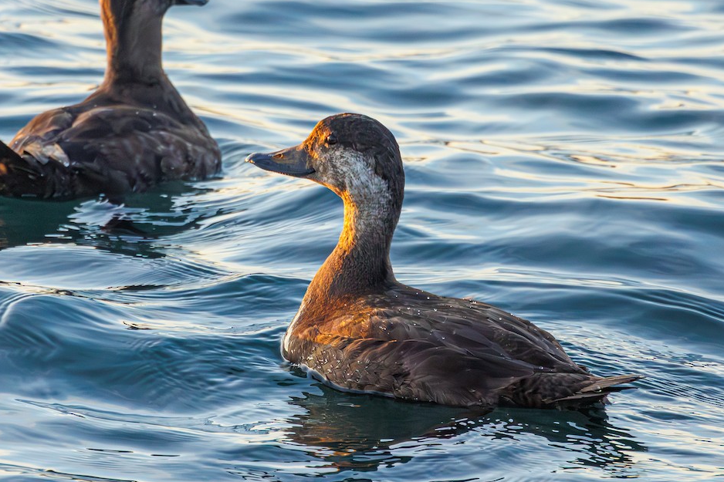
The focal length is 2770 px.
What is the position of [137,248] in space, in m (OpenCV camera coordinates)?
(-1.38, 0.05, 17.00)

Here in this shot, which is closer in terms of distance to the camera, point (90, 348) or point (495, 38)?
point (90, 348)

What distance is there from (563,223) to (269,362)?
4.99 metres

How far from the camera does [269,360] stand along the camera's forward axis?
13.6 meters

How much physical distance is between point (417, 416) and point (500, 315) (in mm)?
903

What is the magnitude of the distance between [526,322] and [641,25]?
16940 mm

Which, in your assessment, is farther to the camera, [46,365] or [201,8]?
[201,8]

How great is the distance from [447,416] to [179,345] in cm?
203

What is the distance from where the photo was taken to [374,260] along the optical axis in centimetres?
1399

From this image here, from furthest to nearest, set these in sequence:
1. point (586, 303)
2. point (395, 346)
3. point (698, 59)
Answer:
point (698, 59), point (586, 303), point (395, 346)

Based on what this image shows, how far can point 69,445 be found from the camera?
35.9ft

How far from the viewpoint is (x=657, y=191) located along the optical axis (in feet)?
64.2

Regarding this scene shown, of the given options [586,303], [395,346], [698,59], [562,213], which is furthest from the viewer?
[698,59]

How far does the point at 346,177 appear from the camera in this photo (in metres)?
14.1

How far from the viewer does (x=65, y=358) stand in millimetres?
13020

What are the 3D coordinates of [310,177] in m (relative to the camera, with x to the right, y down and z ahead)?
(-0.27, -0.33, 14.53)

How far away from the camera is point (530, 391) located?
11.6 m

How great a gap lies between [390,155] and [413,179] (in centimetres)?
672

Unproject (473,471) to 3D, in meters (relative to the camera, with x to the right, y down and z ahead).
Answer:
(0.43, 0.88, 10.61)

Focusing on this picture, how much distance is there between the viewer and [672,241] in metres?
17.5

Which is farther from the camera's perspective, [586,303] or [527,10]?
[527,10]

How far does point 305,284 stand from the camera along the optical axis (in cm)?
1580

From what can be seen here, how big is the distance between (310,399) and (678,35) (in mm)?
16548
